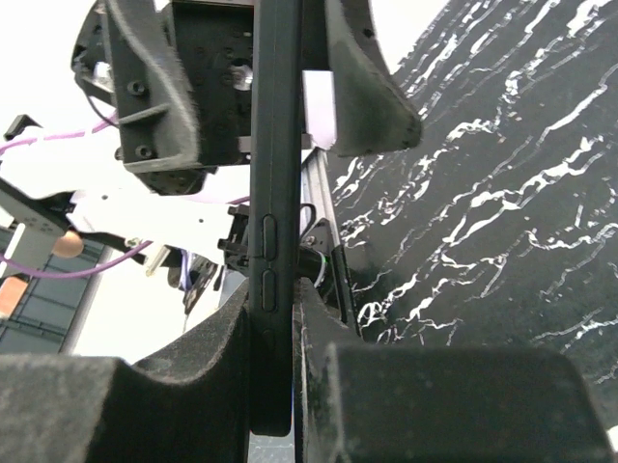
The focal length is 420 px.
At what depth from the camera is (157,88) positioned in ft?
0.609

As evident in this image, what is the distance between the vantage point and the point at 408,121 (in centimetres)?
17.7

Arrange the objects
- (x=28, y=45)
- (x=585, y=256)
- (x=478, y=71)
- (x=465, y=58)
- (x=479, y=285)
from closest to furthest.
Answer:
1. (x=585, y=256)
2. (x=479, y=285)
3. (x=478, y=71)
4. (x=465, y=58)
5. (x=28, y=45)

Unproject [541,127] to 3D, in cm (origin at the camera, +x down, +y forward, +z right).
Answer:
(-9.2, 37.5, 20.6)

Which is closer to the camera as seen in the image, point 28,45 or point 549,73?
point 549,73

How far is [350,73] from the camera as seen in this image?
0.214 metres

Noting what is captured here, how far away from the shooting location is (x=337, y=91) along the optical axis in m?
0.227

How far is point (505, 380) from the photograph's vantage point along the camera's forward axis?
0.033 m

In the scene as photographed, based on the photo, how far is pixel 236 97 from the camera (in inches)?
8.72

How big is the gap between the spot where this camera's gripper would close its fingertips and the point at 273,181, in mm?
55

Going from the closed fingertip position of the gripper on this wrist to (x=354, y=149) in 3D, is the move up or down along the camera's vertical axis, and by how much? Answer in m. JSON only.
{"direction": "up", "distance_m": 0.062}

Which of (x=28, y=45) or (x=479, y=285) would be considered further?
(x=28, y=45)

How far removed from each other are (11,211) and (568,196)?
56.1 centimetres

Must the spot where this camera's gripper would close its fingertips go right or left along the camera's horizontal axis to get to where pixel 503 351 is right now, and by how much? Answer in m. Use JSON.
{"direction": "right", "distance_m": 0.028}

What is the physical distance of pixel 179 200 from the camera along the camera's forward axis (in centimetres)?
50.6

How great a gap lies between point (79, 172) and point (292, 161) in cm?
37.3

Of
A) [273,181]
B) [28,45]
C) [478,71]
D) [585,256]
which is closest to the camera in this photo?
[273,181]

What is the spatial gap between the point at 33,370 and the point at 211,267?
96.7 centimetres

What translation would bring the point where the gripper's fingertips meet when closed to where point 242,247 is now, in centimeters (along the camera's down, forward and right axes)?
(0.0, 34.1, -6.6)

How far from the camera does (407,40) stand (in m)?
0.660

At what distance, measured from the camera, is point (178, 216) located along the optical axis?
499mm

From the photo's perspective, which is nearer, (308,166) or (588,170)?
(588,170)

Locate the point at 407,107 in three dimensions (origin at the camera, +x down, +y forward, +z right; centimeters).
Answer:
(-5.2, 17.8, 4.1)

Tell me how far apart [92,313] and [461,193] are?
7.688 ft

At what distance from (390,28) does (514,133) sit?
34.5 centimetres

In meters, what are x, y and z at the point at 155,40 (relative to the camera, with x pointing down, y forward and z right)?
(-0.079, 0.172, -0.063)

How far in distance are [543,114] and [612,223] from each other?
0.440 ft
